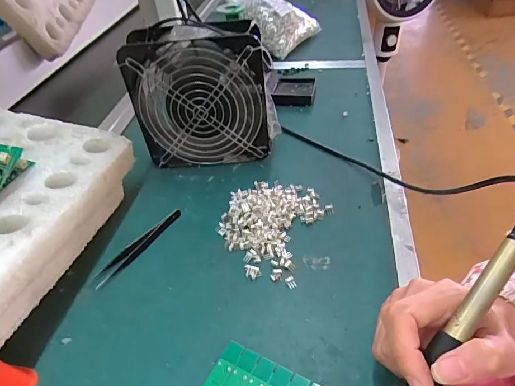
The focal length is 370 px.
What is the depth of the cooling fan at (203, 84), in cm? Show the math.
Opposite edges: (117, 64), (270, 64)
Actual span ~ 18.2 cm
Span in pixels = 270 - 117 = 153 px
Depth = focal length * actual span / span in pixels = 370 * 18.2 / 153 = 44.0 cm
